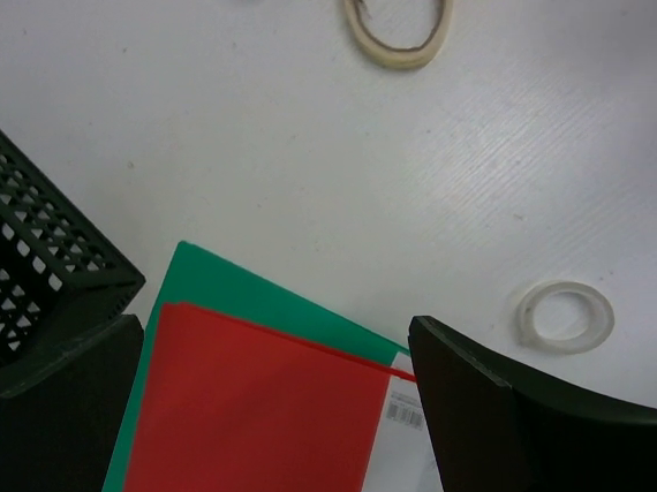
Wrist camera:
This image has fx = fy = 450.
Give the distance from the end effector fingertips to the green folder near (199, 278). Approx. 24.0 centimetres.
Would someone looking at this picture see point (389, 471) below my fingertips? Yes.
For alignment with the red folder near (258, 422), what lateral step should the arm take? Left 2.0 centimetres.
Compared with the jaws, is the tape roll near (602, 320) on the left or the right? Right.
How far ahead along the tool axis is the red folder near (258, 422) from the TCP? Approx. 5.3 centimetres.
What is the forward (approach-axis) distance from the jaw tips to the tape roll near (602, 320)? Approx. 8.0 centimetres.
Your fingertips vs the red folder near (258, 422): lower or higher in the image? Higher.
